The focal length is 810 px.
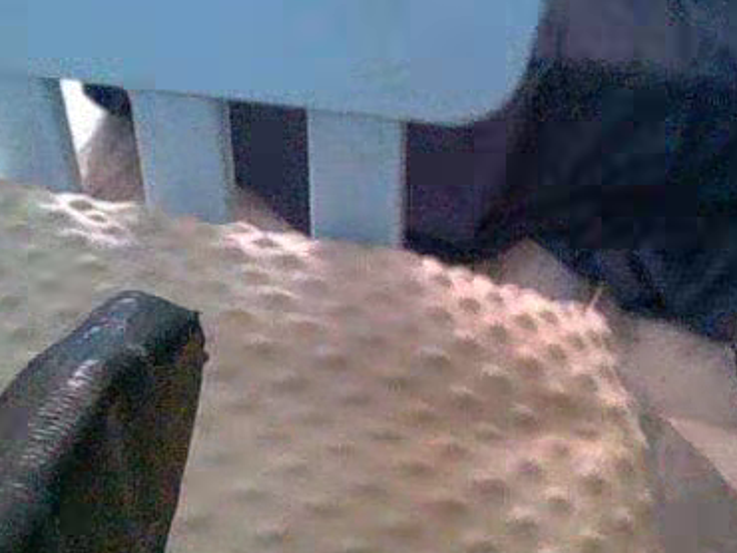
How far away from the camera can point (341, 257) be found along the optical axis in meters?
0.355

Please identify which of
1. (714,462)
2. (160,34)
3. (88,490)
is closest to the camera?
(88,490)

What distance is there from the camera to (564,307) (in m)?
0.377

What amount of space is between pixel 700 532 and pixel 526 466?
0.468 m

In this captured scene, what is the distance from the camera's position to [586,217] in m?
0.857

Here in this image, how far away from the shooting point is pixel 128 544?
80 mm

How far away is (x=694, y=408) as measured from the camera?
2.475 ft

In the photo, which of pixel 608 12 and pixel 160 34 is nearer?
pixel 160 34

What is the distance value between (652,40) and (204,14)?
1.854ft

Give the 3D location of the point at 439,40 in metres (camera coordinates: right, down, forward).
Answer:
(0.029, -0.096, 0.327)

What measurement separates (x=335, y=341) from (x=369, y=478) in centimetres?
5.9

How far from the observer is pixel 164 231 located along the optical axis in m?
0.360

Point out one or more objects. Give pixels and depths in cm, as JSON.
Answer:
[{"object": "pillow", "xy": [329, 460], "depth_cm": 28.7}]

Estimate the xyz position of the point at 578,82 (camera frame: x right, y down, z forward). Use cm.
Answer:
(20.5, -18.8, 77.1)

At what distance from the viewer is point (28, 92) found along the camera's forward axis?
39.3 cm

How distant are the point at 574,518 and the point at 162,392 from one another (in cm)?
23.0

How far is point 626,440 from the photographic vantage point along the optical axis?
1.033 feet

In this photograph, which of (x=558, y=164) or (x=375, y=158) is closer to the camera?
(x=375, y=158)
